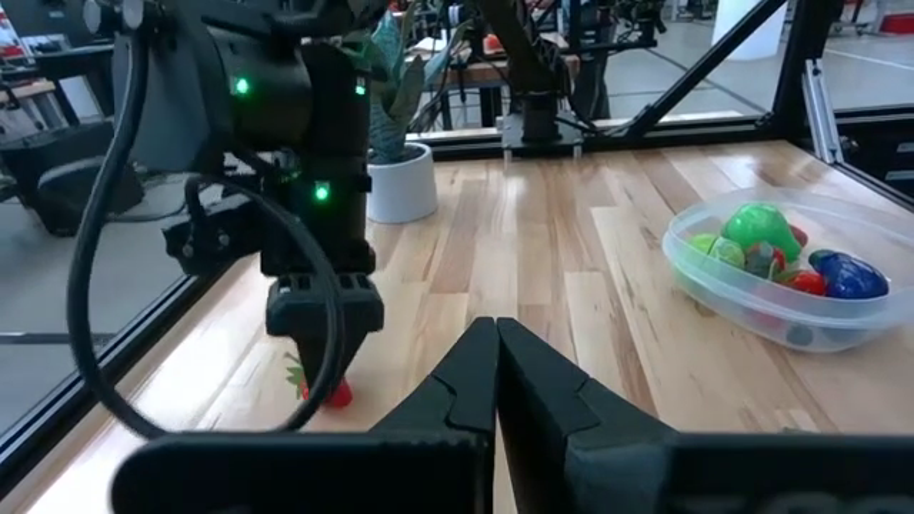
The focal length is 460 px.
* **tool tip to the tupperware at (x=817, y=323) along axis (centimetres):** 17
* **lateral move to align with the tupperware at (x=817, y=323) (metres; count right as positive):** 0.22
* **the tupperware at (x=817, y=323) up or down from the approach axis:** down
